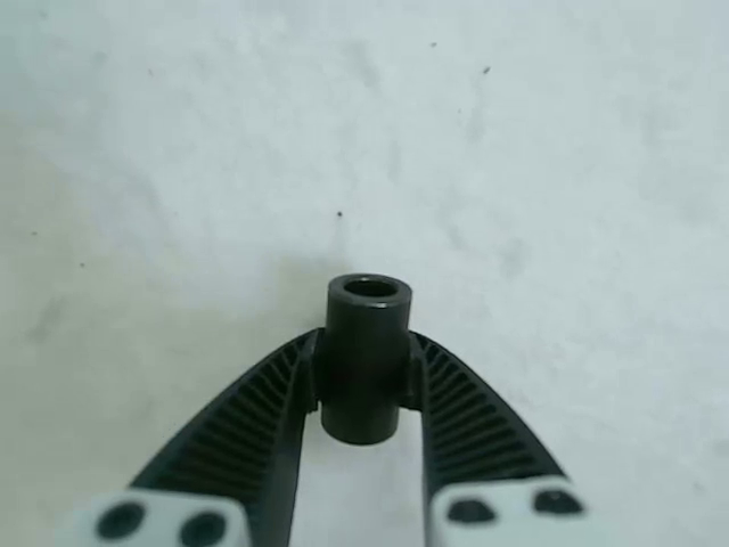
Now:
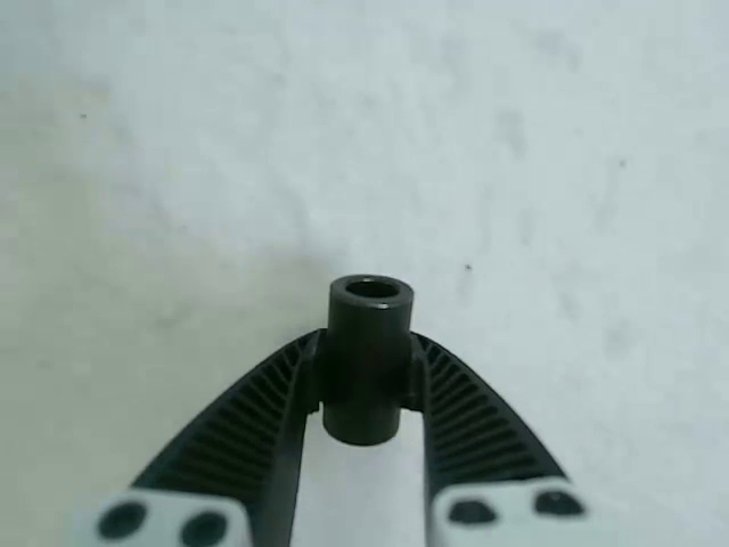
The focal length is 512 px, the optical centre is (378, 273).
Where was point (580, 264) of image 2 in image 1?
[468, 188]
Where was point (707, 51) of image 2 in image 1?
out of view
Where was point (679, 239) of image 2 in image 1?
[573, 139]
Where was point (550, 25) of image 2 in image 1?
out of view
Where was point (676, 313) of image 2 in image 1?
[584, 221]
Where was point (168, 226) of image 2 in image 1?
[19, 233]
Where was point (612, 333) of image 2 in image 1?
[517, 255]
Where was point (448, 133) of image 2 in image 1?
[293, 72]
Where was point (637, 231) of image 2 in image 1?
[524, 139]
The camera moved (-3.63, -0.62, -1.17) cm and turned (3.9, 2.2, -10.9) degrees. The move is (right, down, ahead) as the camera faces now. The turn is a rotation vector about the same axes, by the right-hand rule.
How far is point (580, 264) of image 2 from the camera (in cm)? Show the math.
Same point in image 1: (468, 188)
Lens distortion: small
Without the rotation = (468, 188) rotated by (-3.9, -2.2, 10.9) degrees = (458, 240)
Parallax in x = 458 - 580 = -122 px
Pixels from centre = 458 - 378 = 80 px
Depth = (focal length × move right - pixels from centre × move ahead) / parallax = (512 × (-3.63) - 80 × (-1.17)) / (-122) = (-1858.56 - (-93.6)) / (-122) = -1764.96 / (-122) = 14.5 cm
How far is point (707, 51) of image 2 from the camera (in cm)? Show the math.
Same point in image 1: out of view, so can't triangulate
Depth ≈ 14.3 cm
